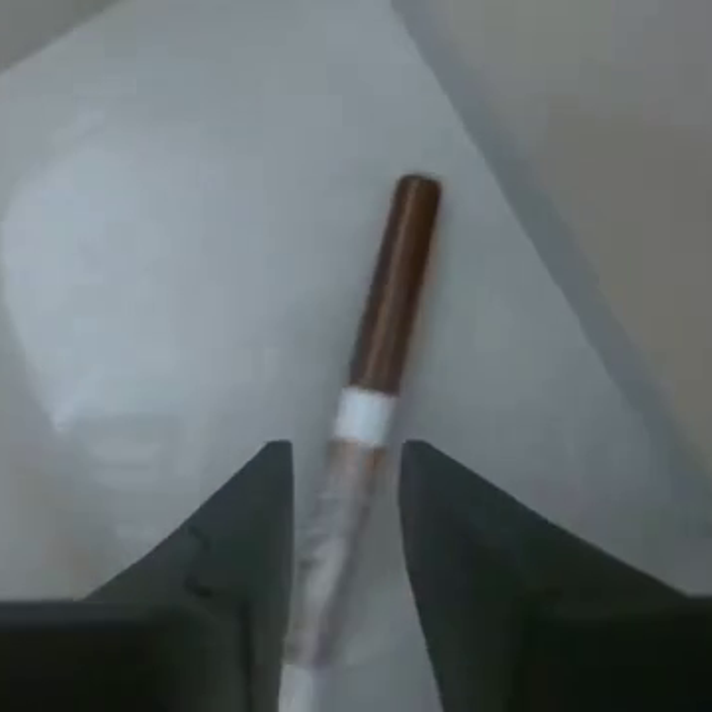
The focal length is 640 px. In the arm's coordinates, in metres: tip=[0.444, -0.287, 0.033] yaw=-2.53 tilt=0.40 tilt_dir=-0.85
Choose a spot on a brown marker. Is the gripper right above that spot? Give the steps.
Brown marker: pixel (368, 396)
Spot straight below the gripper: (346, 455)
Offset right in the image ~ 0.004 m
Offset up in the image ~ 0.012 m
Image right, in the arm's axes = (cos(yaw), sin(yaw)) = (cos(-2.53), sin(-2.53)) = (-0.819, -0.574)
Image up, in the arm's axes = (-sin(yaw), cos(yaw)) = (0.574, -0.819)
Move = offset right * image right + offset up * image up = 0.004 * (-0.819, -0.574) + 0.012 * (0.574, -0.819) = (0.004, -0.012) m
Goal = tip + move = (0.444, -0.287) + (0.004, -0.012) = (0.448, -0.299) m
Length of the move = sqrt(0.004**2 + (-0.012)**2) = 0.013 m
Lined up (within 0.02 m)? 0.013 < 0.02, so yes
